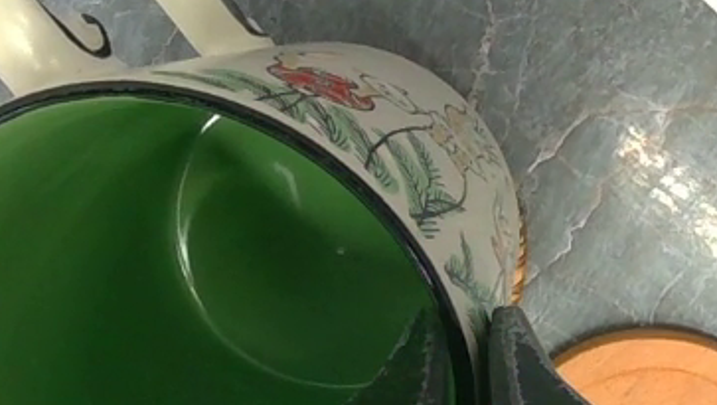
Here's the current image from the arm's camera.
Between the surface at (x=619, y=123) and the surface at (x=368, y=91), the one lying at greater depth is the surface at (x=619, y=123).
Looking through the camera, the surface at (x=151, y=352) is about 19.7 cm away.
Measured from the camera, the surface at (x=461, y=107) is 22.2 cm away.
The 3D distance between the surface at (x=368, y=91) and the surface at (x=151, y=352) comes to 7.7 cm.
